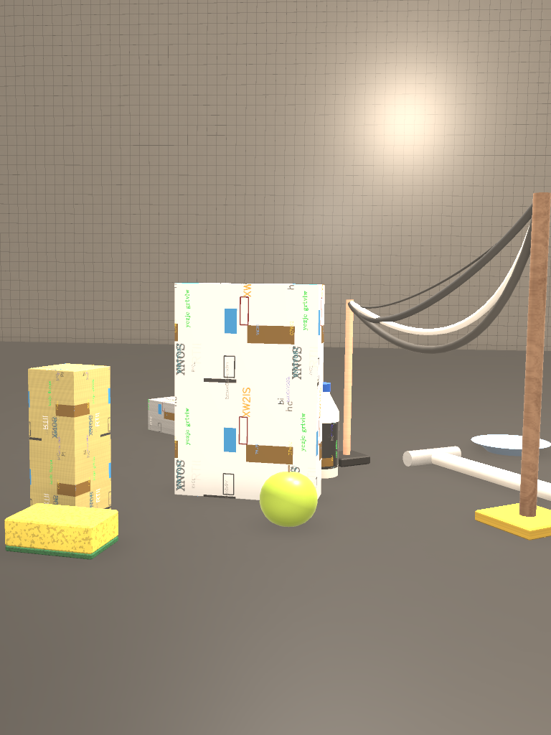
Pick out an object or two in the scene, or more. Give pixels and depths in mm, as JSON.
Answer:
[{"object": "plate", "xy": [504, 443], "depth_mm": 1575}]

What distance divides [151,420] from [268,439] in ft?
2.02

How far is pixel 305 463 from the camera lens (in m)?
1.13

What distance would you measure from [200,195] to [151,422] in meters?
2.69

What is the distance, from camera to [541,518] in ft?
3.36

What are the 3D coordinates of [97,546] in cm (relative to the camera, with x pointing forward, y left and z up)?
(90.5, 20.4, -20.5)

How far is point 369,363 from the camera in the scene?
3.31m

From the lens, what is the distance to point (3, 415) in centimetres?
186.9

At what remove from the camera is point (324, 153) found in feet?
13.50

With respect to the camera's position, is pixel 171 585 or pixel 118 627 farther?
pixel 171 585

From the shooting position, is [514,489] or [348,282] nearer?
[514,489]

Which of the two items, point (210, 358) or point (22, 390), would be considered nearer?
point (210, 358)

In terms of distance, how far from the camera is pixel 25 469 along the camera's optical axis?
133.1 cm

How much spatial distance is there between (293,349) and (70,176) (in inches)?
135.69

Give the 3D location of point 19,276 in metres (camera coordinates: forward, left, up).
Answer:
(4.298, 1.395, 0.494)

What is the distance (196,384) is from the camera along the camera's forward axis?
115.5cm

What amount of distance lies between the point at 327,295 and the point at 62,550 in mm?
3379

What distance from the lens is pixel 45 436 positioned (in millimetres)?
986
